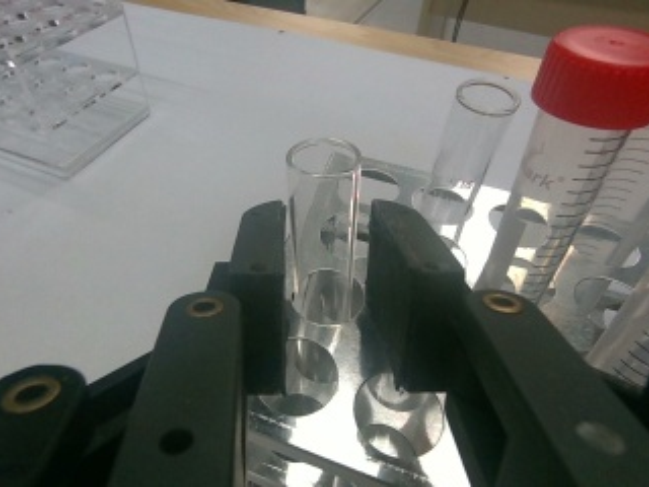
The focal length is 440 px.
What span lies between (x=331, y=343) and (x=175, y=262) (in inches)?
5.57

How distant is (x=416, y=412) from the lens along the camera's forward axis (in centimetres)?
8.4

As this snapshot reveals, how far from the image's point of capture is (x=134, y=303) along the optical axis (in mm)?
194

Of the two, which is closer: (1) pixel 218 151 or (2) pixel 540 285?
(2) pixel 540 285

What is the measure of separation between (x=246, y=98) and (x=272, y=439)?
0.916 ft

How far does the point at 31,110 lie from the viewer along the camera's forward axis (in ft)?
0.728

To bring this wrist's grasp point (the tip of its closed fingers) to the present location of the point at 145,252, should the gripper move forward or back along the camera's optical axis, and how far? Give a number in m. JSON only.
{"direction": "forward", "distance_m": 0.102}

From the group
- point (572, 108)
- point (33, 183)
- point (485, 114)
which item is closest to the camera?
point (572, 108)

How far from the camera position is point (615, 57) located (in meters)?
0.075

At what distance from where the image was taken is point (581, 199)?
0.094m

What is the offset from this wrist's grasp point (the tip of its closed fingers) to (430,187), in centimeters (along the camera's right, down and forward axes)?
(3.1, -2.4, 2.5)

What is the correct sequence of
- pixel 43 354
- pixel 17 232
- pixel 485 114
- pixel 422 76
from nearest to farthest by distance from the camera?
pixel 485 114
pixel 43 354
pixel 17 232
pixel 422 76

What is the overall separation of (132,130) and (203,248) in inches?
4.79

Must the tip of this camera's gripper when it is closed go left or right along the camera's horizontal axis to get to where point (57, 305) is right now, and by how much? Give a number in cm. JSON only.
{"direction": "left", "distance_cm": 12.2}

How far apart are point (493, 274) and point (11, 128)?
0.264m

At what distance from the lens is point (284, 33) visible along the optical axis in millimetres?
405

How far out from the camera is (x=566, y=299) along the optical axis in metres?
0.118

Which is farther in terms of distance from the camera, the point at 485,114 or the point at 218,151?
the point at 218,151

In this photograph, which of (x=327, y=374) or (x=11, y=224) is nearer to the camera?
(x=327, y=374)

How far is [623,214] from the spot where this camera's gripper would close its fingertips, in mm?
77

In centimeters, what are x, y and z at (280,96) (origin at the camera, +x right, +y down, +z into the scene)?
(-3.3, -11.0, 32.7)

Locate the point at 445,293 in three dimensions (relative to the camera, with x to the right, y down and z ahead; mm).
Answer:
(21, 9, 77)

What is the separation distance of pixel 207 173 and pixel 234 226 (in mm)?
49

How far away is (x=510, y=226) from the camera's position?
10.6 centimetres

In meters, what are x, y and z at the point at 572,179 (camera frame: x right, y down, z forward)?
(0.049, -0.013, 0.090)

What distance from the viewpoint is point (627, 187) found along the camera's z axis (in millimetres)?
114

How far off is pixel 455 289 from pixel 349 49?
0.356 meters
